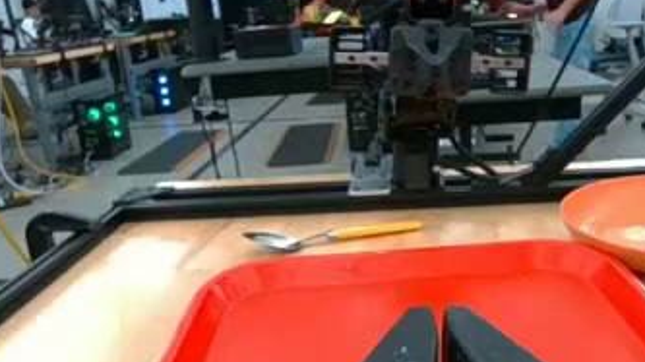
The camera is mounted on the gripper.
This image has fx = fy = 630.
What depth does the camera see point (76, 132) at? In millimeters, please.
about 5221 millimeters
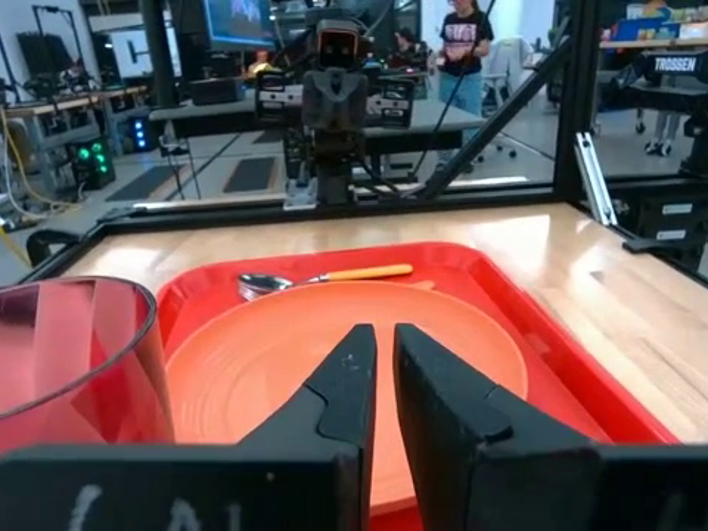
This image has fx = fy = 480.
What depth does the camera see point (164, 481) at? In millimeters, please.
about 35 millimeters
